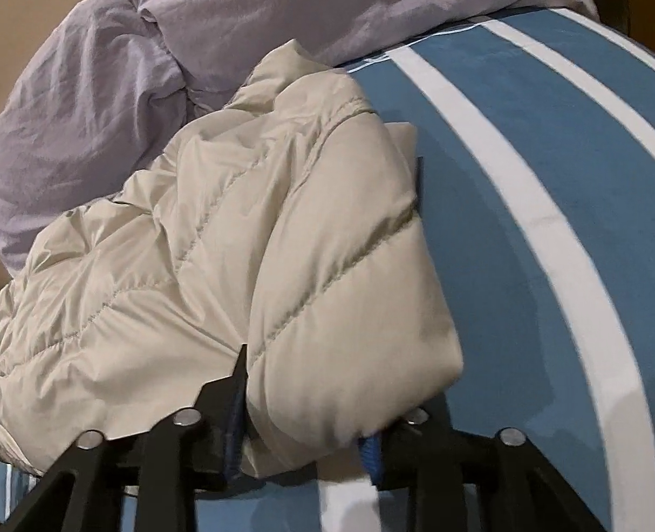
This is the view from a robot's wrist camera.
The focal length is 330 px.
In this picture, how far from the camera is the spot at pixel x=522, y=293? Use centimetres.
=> 14.0 cm
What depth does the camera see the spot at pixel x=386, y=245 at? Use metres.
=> 0.088 m
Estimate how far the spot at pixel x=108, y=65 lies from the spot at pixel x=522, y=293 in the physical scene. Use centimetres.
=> 52.2 cm
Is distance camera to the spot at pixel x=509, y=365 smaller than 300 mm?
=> yes
